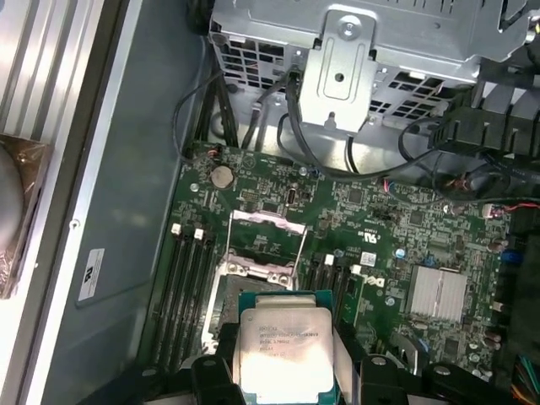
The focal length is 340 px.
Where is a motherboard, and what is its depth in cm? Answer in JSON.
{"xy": [259, 223], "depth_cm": 30.6}
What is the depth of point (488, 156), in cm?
24.4
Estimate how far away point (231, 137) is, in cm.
32.3
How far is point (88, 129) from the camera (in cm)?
16.2
